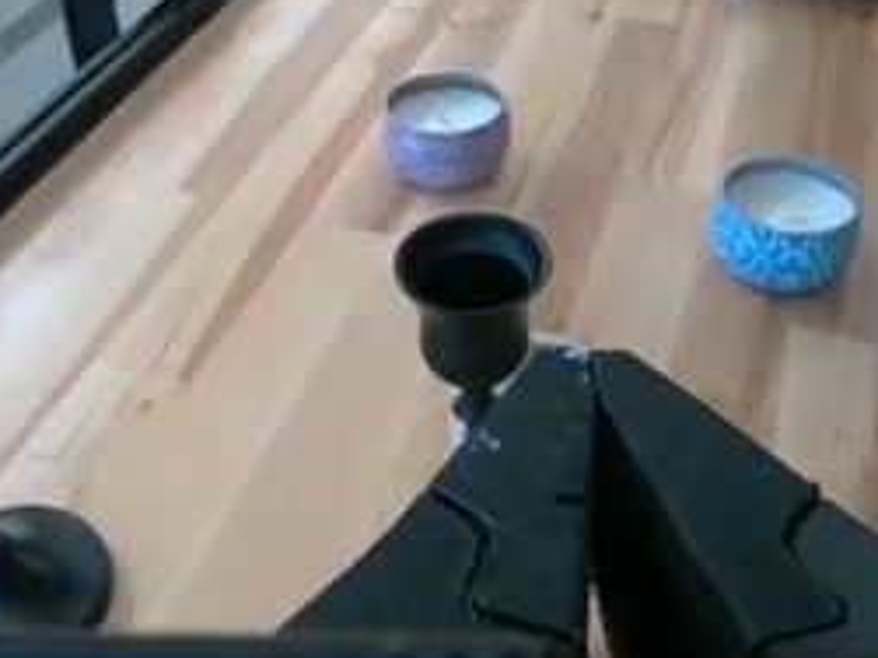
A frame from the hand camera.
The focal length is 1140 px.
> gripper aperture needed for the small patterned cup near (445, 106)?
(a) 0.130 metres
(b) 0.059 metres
b
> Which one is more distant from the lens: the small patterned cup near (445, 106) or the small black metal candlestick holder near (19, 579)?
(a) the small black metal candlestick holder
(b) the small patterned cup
b
